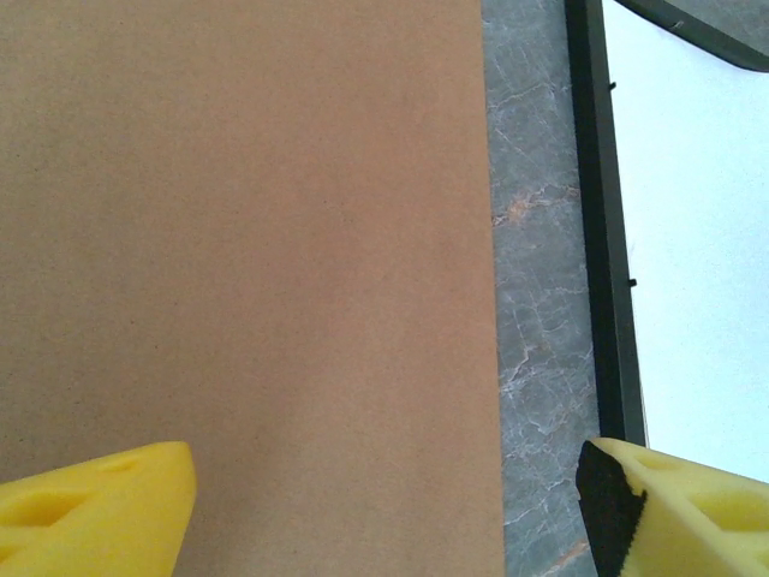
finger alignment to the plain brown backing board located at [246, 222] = 2.1 inches left and 0.6 inches up
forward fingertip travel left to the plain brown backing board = 4.1 inches
